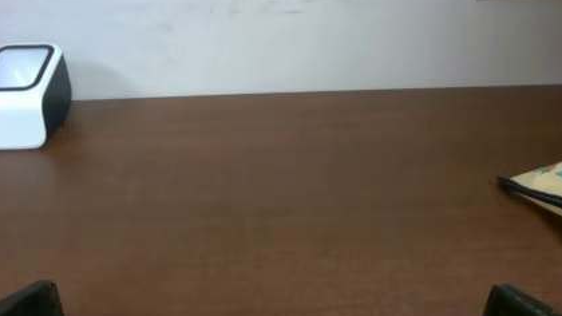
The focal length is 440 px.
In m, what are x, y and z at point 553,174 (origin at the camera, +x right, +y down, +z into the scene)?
(0.247, 0.015, 0.398)

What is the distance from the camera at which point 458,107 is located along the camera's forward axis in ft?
1.945

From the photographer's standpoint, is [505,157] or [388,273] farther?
[505,157]

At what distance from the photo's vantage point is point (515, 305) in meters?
0.085

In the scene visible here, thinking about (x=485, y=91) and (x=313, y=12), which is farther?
(x=485, y=91)

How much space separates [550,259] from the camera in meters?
0.348

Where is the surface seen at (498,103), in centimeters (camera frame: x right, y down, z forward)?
(30.2, -7.6, 60.7)

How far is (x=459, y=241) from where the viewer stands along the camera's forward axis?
1.192 ft

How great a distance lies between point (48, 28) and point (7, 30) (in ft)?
0.179

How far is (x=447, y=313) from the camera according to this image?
302 mm

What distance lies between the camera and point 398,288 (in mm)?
320

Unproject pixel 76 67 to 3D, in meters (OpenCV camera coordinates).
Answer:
(-0.284, -0.126, 0.591)

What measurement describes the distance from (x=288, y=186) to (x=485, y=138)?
0.255m

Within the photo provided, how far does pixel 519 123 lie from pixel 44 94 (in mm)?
576

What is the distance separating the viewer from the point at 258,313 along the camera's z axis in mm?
301

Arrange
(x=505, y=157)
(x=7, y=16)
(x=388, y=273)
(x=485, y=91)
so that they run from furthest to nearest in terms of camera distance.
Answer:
(x=485, y=91) > (x=7, y=16) > (x=505, y=157) > (x=388, y=273)

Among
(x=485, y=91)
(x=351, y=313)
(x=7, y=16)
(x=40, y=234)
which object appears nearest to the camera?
(x=351, y=313)

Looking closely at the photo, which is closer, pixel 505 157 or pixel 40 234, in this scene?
pixel 40 234

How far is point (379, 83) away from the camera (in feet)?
2.103

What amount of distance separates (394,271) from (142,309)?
0.187m

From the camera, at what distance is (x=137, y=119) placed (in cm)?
55.7

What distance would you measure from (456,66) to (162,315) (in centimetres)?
53.6

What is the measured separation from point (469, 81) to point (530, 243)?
1.149 ft
